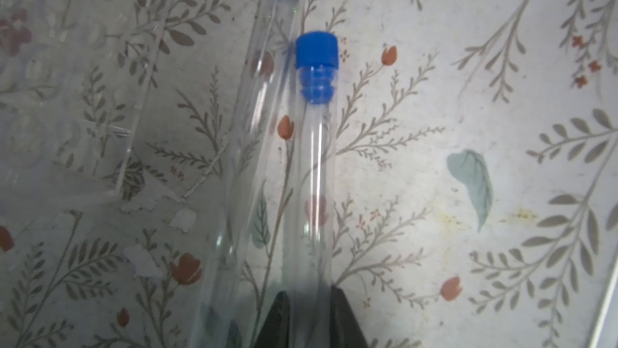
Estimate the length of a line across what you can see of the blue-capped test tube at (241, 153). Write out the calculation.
True span ≈ 1.7 cm
Opposite edges: (225, 150), (266, 160)
Apparent span = sqrt((266 - 225)^2 + (160 - 150)^2) = 42 px
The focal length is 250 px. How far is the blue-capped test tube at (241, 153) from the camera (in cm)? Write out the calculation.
Depth = focal length * true span / apparent span = 250 * 1.7 / 42 = 10.1 cm
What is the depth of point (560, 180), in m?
0.09
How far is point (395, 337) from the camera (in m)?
0.10
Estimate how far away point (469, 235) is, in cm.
9.5
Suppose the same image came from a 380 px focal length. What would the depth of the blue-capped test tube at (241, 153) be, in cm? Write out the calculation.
Depth = focal length * true span / apparent span = 380 * 1.7 / 42 = 15.4 cm
